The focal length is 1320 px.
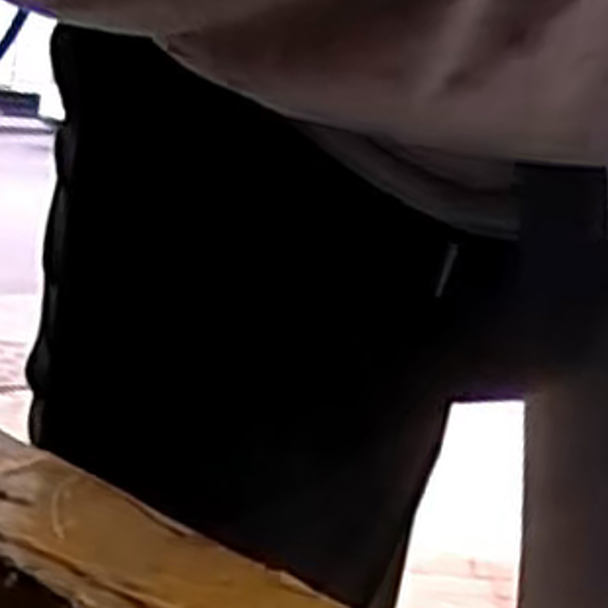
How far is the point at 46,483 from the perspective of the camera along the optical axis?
0.345 meters

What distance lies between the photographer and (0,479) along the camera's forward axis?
1.140 ft

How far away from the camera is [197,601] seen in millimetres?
286

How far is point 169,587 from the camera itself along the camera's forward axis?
28.9 cm

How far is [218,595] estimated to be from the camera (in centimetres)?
29.0

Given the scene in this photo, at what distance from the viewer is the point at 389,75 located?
30.5 centimetres

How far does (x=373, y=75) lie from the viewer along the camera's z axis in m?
0.306
